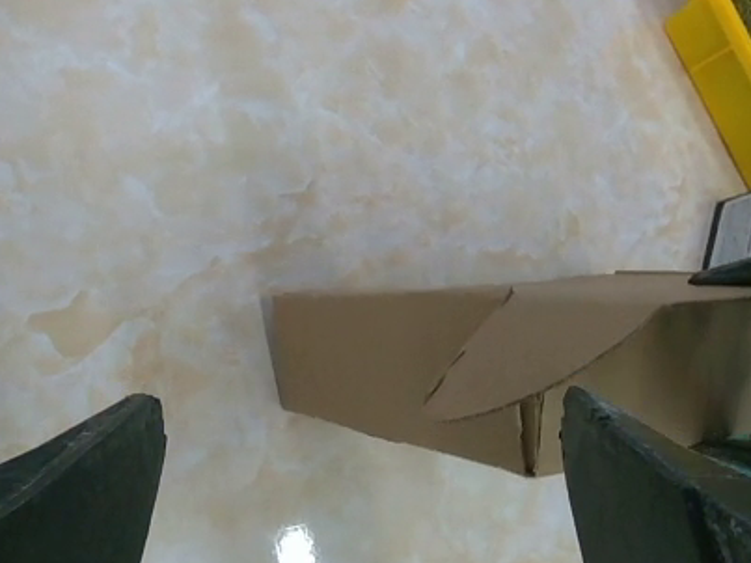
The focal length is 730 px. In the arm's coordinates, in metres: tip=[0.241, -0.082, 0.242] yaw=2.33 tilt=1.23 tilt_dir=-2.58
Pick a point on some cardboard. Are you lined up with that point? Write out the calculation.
Cardboard: at (463, 371)
Spot straight below the gripper: (131, 486)
Gap right in the picture ~ 0.073 m
Gap up in the picture ~ 0.030 m
Picture right, in the arm's axes = (cos(yaw), sin(yaw)) = (cos(2.33), sin(2.33)) = (-0.688, 0.725)
Picture up, in the arm's axes = (-sin(yaw), cos(yaw)) = (-0.725, -0.688)
Move = gap right * picture right + gap up * picture up = 0.073 * (-0.688, 0.725) + 0.030 * (-0.725, -0.688) = (-0.072, 0.032) m
Target = tip + move = (0.241, -0.082) + (-0.072, 0.032) = (0.169, -0.050) m
Length of the move = sqrt((-0.072)**2 + 0.032**2) = 0.079 m
Lined up (within 0.02 m)? 0.079 >= 0.02, so no
